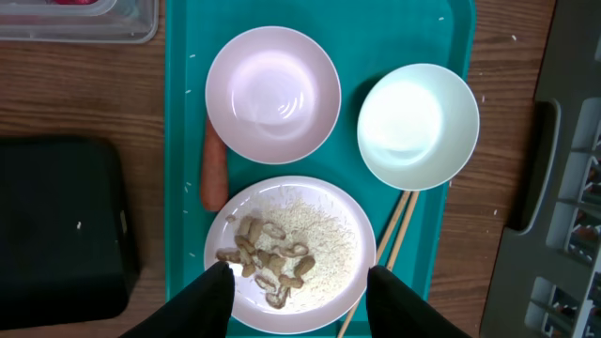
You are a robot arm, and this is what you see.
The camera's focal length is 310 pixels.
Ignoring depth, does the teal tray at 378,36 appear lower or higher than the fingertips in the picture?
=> The teal tray at 378,36 is higher in the picture.
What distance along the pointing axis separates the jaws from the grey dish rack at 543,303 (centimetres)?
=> It's 16 centimetres.
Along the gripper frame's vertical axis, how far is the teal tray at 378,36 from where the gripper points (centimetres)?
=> You'd move 6 centimetres up.
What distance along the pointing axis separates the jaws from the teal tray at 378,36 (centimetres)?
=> It's 27 centimetres.
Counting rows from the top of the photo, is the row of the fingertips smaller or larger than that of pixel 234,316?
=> The row number is smaller for the fingertips.
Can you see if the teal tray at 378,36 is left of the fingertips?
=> no
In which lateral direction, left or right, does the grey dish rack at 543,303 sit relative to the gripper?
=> Right, judging by the image.
